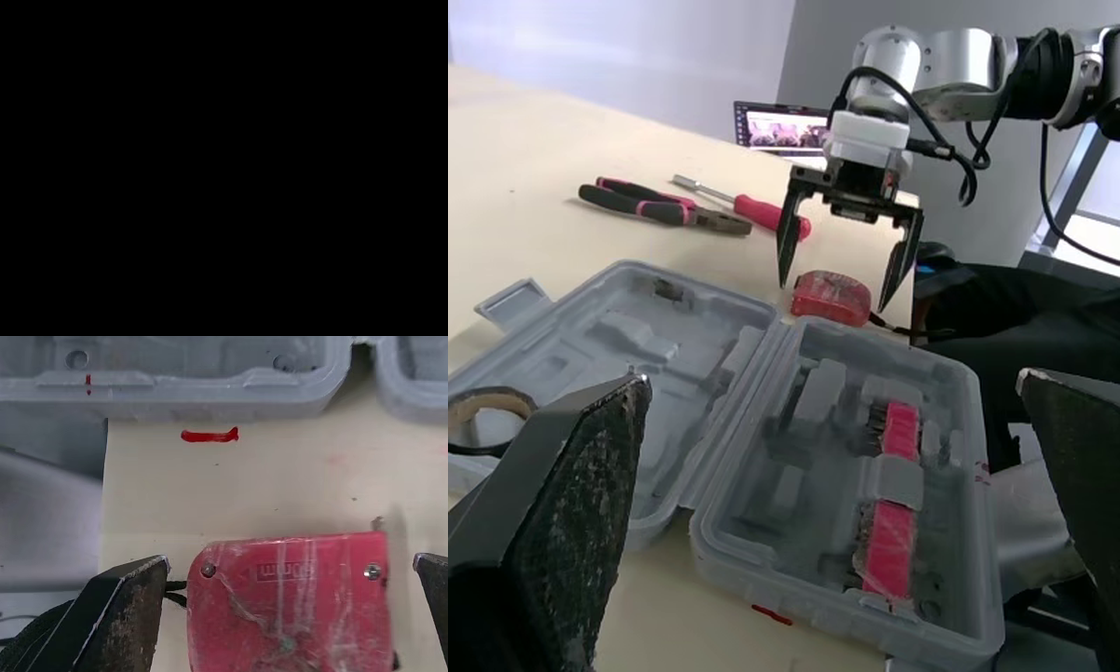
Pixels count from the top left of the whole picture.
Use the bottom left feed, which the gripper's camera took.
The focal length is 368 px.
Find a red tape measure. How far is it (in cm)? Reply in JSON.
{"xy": [284, 638], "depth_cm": 9.2}
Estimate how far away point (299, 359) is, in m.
0.118
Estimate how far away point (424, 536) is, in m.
0.116
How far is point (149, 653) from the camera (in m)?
0.085
